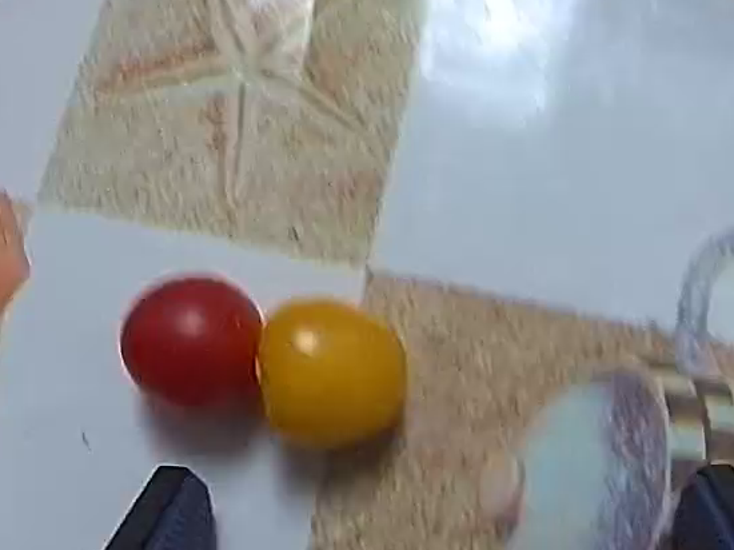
**Question:** If the arm was aimed at the red tomato at (191, 338) but stopped at the yellow tomato at (331, 369), on which side of its target did it miss, left or right?
**Answer:** Right.

**Question:** To approach the red tomato at (191, 338) from the side away from the yellow tomato at (331, 369), do I come in from the left or right, in the camera view?
**Answer:** Left.

